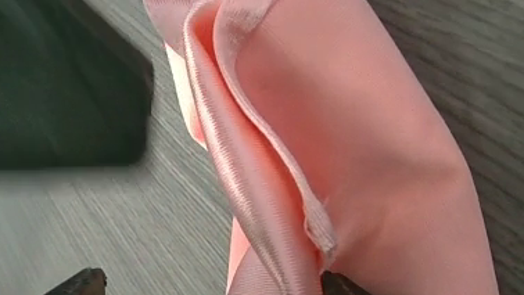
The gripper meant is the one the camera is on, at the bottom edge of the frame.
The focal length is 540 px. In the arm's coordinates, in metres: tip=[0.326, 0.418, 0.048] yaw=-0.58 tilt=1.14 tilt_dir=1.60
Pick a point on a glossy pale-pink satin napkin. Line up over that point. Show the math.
Glossy pale-pink satin napkin: pixel (345, 176)
Spot straight below the gripper: (294, 276)
Gap right in the picture: about 0.034 m
Gap up in the picture: about 0.029 m
Picture right, in the arm's axes = (cos(yaw), sin(yaw)) = (cos(-0.58), sin(-0.58)) = (0.836, -0.548)
Picture up, in the arm's axes = (-sin(yaw), cos(yaw)) = (0.548, 0.836)
Move = gap right * picture right + gap up * picture up = 0.034 * (0.836, -0.548) + 0.029 * (0.548, 0.836) = (0.044, 0.006) m
Goal = tip + move = (0.326, 0.418) + (0.044, 0.006) = (0.370, 0.424) m
Distance to move = sqrt(0.044^2 + 0.006^2) = 0.044 m
Lined up before moving (within 0.02 m)? 0.044 >= 0.02, so no
